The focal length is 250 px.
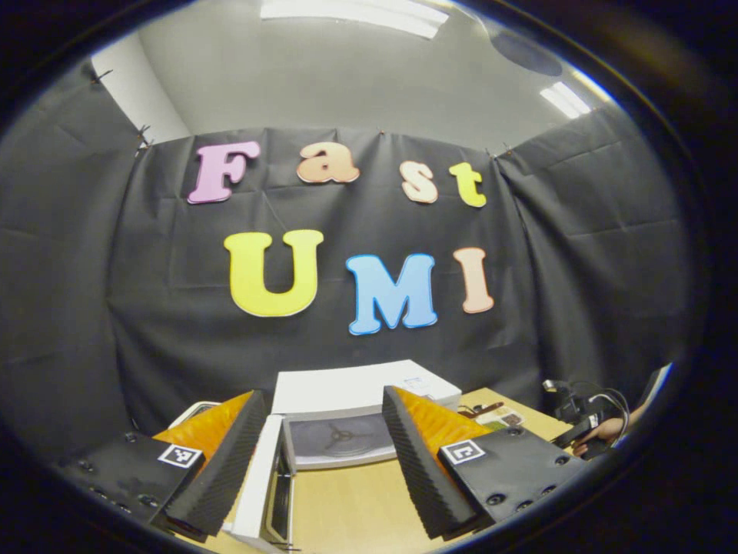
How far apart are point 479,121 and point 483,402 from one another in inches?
103.55

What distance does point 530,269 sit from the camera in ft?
3.509

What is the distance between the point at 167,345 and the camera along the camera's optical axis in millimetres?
618

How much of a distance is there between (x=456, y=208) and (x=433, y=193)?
5.24 inches

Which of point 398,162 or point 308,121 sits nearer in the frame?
point 398,162

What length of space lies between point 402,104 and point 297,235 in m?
1.977

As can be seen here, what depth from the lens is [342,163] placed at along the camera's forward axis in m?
0.938

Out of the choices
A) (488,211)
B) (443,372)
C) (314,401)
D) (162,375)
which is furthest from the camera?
(488,211)

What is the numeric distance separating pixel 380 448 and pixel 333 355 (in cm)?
41.2

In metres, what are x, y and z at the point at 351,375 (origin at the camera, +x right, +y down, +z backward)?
(-0.039, 0.313, -0.642)

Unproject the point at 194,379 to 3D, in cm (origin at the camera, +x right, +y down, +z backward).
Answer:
(-60.2, 42.4, -63.8)

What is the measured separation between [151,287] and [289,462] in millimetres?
794

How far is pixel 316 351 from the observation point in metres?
0.806

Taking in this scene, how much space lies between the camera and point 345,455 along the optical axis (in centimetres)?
47.7

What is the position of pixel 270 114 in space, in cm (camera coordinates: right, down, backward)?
(-82.3, -178.4, -171.8)

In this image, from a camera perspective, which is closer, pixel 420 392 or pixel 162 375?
pixel 420 392

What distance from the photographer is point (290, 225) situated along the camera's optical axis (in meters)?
0.846

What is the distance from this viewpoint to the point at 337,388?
551 mm

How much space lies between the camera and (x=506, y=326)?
39.78 inches

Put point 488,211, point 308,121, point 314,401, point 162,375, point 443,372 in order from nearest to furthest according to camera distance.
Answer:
point 314,401, point 162,375, point 443,372, point 488,211, point 308,121

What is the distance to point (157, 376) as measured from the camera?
58.2cm

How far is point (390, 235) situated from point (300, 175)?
454 millimetres

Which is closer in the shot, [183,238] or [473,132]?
[183,238]
